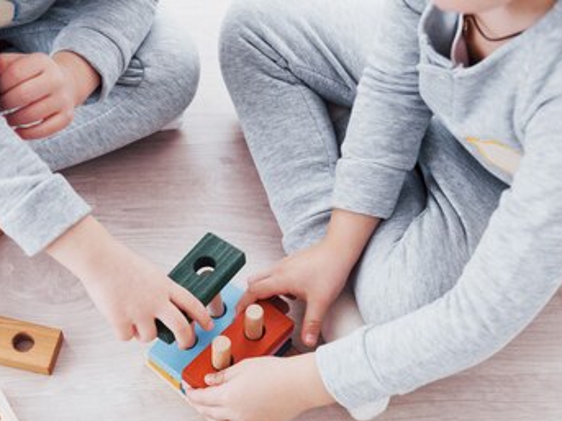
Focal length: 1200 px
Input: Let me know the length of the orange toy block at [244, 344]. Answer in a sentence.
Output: From one end to the other, the orange toy block at [244, 344] is roughly 9.2 centimeters.
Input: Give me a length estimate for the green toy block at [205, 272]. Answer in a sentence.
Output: Lengthwise, the green toy block at [205, 272] comes in at around 8.5 centimeters.
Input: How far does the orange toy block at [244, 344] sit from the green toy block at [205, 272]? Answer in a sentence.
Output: A string stretched from the green toy block at [205, 272] to the orange toy block at [244, 344] would measure 6.3 centimeters.
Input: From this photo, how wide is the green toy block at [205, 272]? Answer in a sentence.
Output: Width-wise, the green toy block at [205, 272] comes in at 3.6 centimeters.
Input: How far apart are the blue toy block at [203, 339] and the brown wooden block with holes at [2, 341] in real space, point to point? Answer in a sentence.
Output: The direct distance between the blue toy block at [203, 339] and the brown wooden block with holes at [2, 341] works out to 16.5 centimeters.
